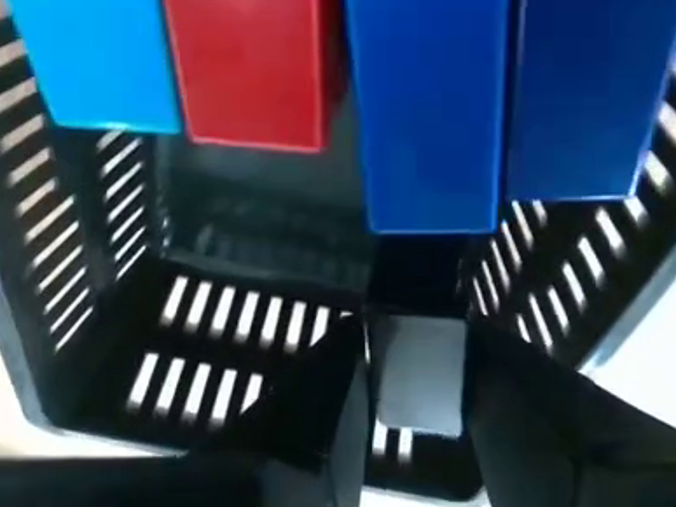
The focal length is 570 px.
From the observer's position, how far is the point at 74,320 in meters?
0.14

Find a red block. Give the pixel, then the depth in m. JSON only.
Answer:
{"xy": [243, 28], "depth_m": 0.057}

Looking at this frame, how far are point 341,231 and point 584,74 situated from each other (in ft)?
0.34

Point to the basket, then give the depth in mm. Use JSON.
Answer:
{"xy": [62, 308], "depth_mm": 131}

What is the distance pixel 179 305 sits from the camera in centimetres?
16.4

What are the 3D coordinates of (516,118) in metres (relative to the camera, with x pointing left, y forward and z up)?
(-0.020, 0.062, 0.015)

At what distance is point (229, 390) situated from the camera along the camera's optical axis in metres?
0.15

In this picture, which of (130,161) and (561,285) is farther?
(130,161)

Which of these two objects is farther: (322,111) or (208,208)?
(208,208)

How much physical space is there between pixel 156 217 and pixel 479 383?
10.6 cm

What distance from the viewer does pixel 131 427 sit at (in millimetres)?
143

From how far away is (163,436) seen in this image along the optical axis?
0.470 ft

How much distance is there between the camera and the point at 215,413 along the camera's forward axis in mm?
148

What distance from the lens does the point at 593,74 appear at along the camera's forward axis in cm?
5.7

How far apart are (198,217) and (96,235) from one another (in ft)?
0.11

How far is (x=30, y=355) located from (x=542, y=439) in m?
0.11

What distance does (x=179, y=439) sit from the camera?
0.470ft

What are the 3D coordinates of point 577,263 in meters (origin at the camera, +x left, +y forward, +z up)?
(-0.045, 0.105, -0.002)

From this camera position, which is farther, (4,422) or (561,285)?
(4,422)
